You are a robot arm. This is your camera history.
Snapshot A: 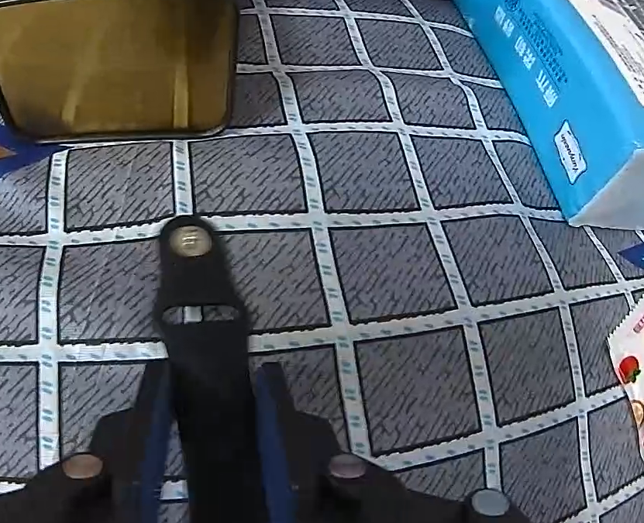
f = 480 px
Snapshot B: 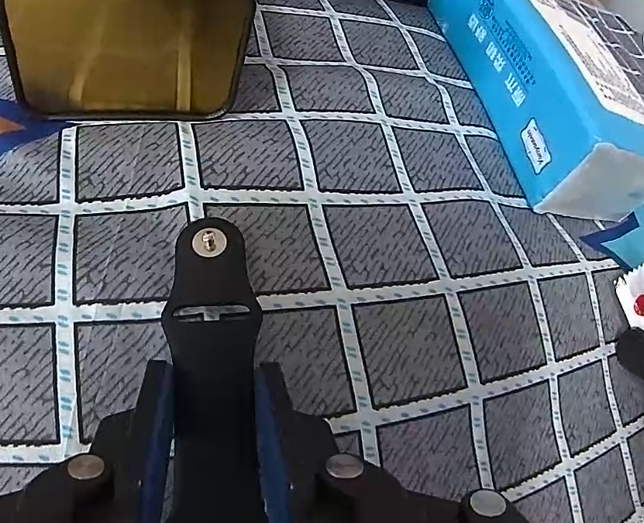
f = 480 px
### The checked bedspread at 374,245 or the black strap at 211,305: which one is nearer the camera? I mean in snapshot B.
In the depth comparison of the checked bedspread at 374,245 and the black strap at 211,305, the closer one is the black strap.

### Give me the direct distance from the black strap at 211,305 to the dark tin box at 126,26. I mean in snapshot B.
The real-world distance between the black strap at 211,305 and the dark tin box at 126,26 is approximately 8.9 cm.

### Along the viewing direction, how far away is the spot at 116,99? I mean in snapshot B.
The camera depth at the spot at 116,99 is 15.2 cm.

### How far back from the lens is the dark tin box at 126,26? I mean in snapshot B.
Measured from the camera, the dark tin box at 126,26 is 12.5 cm away.

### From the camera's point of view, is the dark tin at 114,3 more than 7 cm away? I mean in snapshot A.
Yes

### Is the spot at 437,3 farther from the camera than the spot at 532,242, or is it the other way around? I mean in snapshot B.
Of the spot at 437,3 and the spot at 532,242, the one sitting further away is the spot at 437,3.

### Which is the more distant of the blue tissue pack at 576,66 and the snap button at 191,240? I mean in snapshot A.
Comparing the blue tissue pack at 576,66 with the snap button at 191,240, the object at greater depth is the blue tissue pack.

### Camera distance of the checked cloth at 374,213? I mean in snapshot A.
As far as I can tell, the checked cloth at 374,213 is 16.3 cm from the camera.

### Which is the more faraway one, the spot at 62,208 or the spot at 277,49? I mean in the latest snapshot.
In terms of distance to the camera, between the spot at 62,208 and the spot at 277,49 the larger belongs to the spot at 277,49.

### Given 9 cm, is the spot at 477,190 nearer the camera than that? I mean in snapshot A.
No

